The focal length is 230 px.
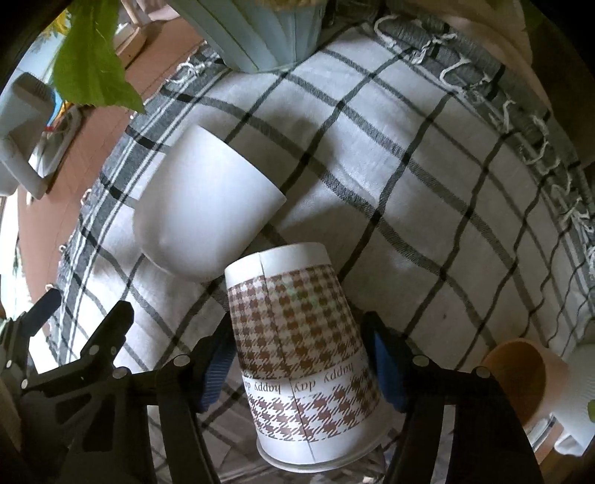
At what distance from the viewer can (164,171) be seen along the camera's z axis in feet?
0.274

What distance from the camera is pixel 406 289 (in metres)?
0.132

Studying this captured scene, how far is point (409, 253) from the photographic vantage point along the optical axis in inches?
5.23

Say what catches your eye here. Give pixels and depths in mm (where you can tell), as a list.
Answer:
- paper cup (297, 335): 81 mm
- smooth matte white cup (208, 208): 86 mm
- orange cup (521, 376)
- checked woven cloth (391, 156): 136 mm
- ribbed pale-blue vase (260, 33)

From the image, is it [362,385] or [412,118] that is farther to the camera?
[412,118]

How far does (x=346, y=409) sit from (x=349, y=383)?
0.42 inches

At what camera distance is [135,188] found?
149 mm

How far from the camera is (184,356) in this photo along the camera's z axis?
2.99 inches

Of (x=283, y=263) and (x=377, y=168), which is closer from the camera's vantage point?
(x=283, y=263)

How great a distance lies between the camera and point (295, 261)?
0.091 metres

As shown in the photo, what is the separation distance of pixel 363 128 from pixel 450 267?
0.367 feet

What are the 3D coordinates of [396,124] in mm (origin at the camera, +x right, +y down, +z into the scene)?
(70, -96, 137)

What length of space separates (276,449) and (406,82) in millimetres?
257

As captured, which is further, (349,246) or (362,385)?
(349,246)

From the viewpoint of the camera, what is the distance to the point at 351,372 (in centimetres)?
8.0

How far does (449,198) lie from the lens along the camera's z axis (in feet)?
0.432

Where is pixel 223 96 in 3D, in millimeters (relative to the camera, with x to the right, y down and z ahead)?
(-65, -132, 149)

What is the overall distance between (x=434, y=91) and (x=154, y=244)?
0.234 meters
